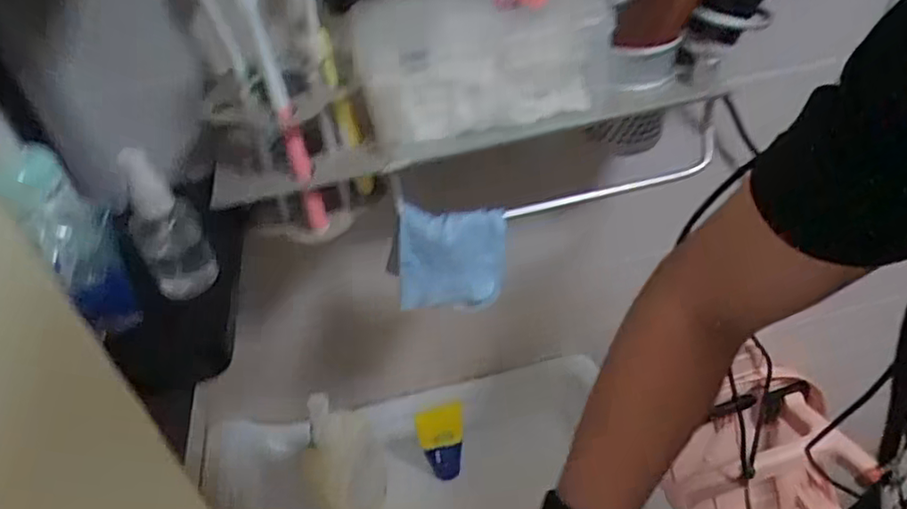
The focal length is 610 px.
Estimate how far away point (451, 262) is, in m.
0.460
